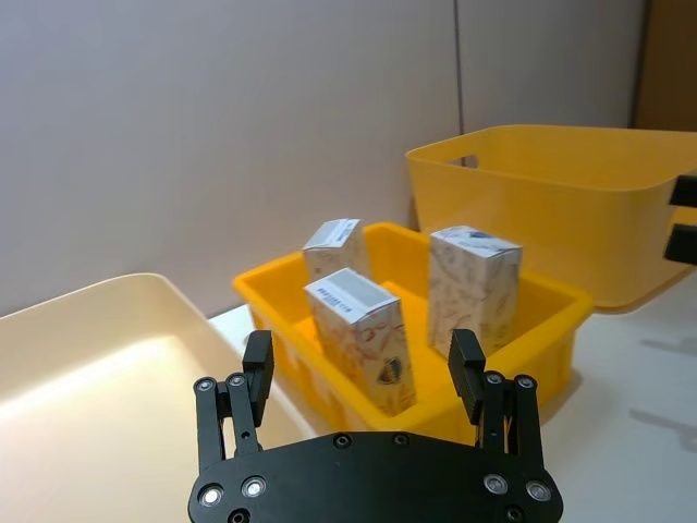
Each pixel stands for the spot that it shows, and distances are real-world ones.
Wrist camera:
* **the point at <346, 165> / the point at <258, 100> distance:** 130mm
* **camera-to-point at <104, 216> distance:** 391mm
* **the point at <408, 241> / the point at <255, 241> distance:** 174mm
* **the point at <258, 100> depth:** 437mm
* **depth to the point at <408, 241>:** 426mm
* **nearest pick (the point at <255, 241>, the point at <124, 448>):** the point at <124, 448>
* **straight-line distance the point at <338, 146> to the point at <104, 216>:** 259mm
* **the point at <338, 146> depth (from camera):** 504mm
